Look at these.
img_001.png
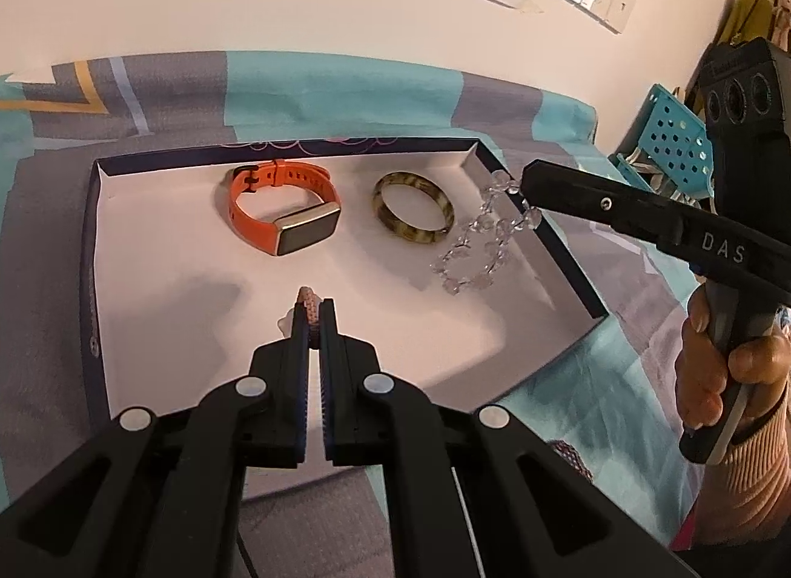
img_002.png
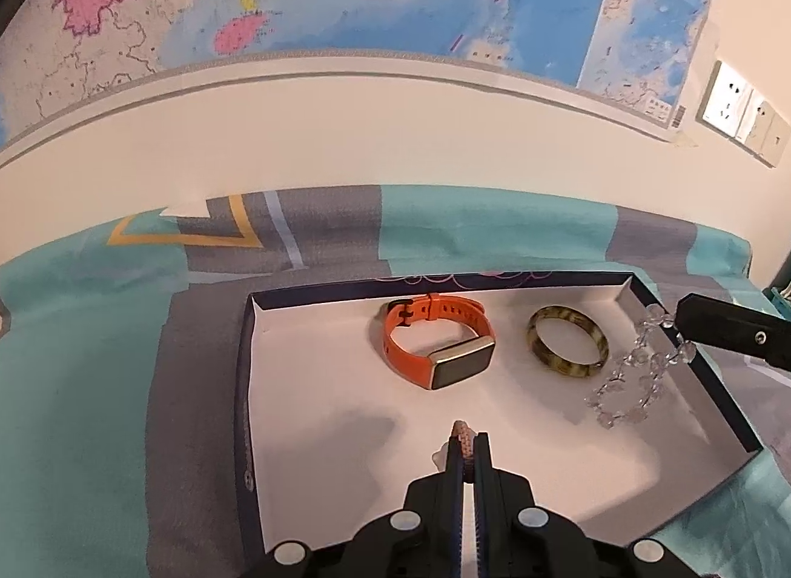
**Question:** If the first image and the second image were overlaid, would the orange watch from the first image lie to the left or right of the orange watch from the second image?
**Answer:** left

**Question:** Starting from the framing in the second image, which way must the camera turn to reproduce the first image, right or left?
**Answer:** right

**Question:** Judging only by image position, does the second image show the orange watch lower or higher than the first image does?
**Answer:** lower

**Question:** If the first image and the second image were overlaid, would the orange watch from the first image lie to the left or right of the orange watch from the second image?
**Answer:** left

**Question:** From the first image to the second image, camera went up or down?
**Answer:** up

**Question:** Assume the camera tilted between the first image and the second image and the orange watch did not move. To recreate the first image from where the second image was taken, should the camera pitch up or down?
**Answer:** down

